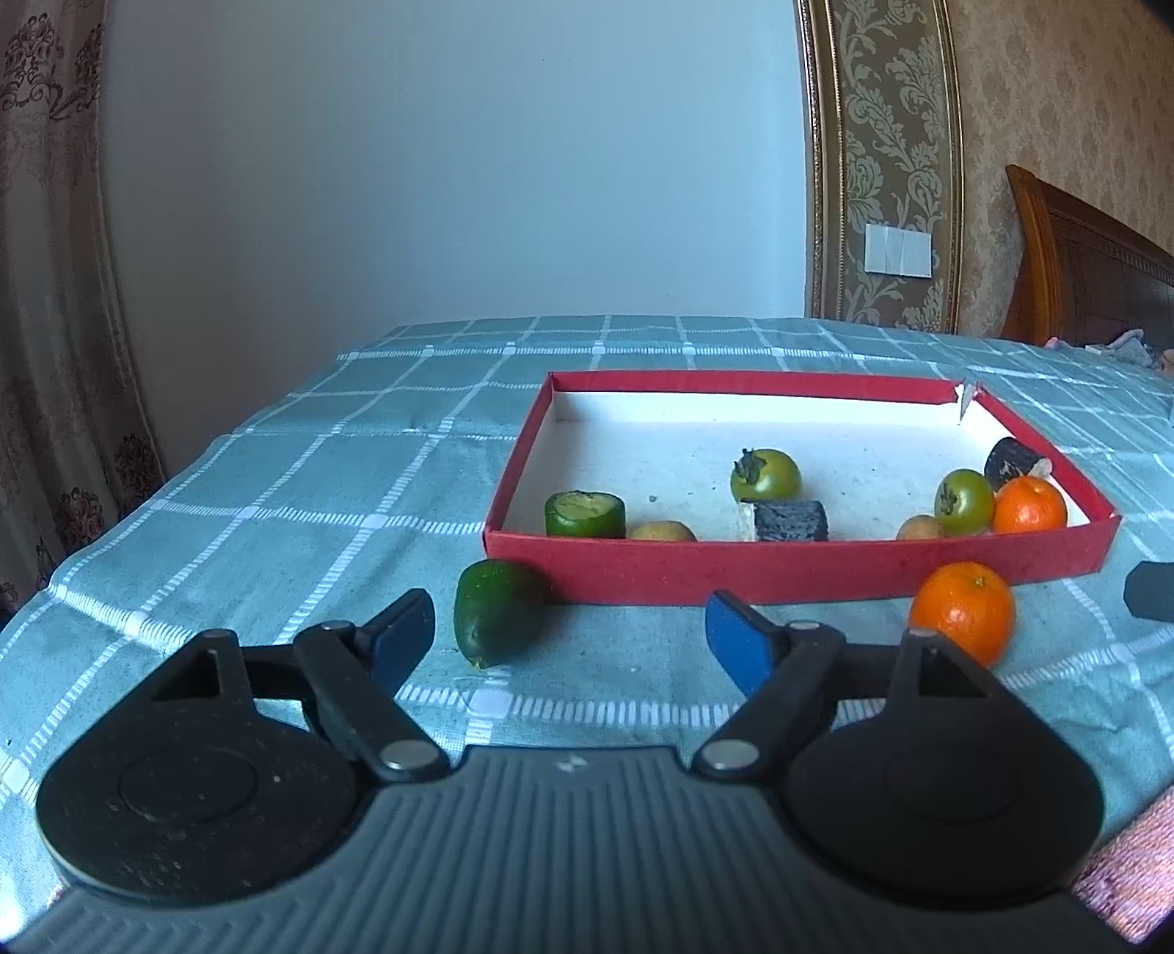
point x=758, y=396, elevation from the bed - 20 mm
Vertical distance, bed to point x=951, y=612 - 26 mm
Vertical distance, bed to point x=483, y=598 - 24 mm
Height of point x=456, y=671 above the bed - 0 mm
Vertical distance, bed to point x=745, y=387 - 25 mm
